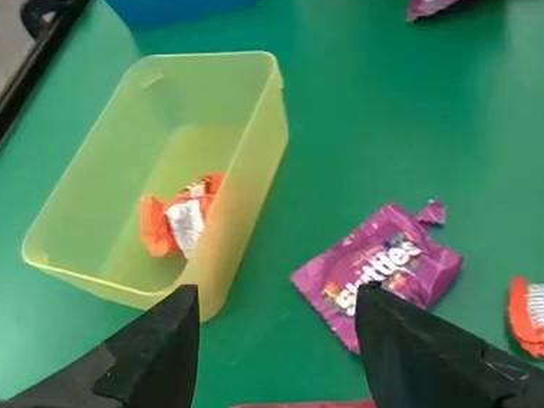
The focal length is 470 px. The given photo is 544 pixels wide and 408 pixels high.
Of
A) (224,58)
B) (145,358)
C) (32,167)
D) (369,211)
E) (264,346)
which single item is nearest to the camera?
(145,358)

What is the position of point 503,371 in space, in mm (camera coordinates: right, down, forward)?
(33, 24, 67)

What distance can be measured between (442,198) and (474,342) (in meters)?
0.23

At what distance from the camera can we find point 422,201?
0.974 feet

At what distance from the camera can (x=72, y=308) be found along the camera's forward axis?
328mm

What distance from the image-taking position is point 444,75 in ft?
1.15

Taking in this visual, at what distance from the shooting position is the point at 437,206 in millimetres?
290

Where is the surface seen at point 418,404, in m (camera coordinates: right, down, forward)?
(0.024, 0.033, 0.078)

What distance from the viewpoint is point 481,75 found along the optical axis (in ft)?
1.12

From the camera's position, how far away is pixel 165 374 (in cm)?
7.3

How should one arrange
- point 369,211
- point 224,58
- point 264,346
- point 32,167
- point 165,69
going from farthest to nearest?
point 32,167
point 165,69
point 224,58
point 369,211
point 264,346

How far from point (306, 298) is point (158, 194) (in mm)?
156

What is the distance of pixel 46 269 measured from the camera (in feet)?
0.88

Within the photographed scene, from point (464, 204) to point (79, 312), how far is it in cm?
26.9

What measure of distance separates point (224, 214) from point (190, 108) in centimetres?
14.8

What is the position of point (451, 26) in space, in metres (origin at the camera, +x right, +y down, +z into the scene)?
(0.139, -0.137, 0.377)

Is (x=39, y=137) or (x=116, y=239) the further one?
(x=39, y=137)

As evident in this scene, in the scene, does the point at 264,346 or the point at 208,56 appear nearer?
the point at 264,346

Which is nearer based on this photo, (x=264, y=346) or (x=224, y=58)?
(x=264, y=346)

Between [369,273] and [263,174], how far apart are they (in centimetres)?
10.0

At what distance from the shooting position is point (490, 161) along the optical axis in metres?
0.30

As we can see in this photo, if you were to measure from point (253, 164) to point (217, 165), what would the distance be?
0.238 ft

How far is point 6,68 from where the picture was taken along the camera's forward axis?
7.810 ft
